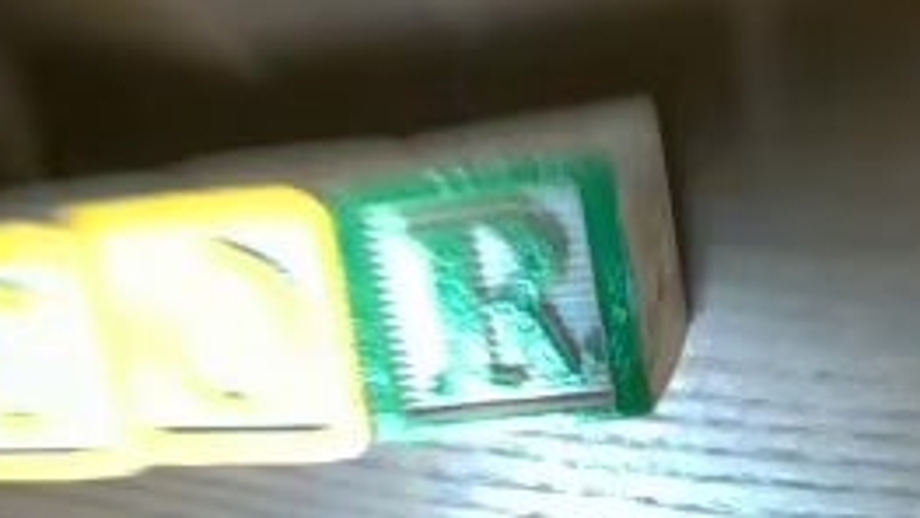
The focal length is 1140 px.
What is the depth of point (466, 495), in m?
0.165
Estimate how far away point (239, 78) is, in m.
0.158
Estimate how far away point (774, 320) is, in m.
0.147
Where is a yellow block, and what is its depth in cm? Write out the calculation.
Position in the image: (218, 260)
Endpoints: (197, 195), (242, 460)
Apparent span = √((242 - 197)² + (460 - 195)²) = 269 px
Real span ≈ 3.2 cm
Depth = focal length · real span / apparent span = 1140 · 3.2 / 269 = 13.6 cm
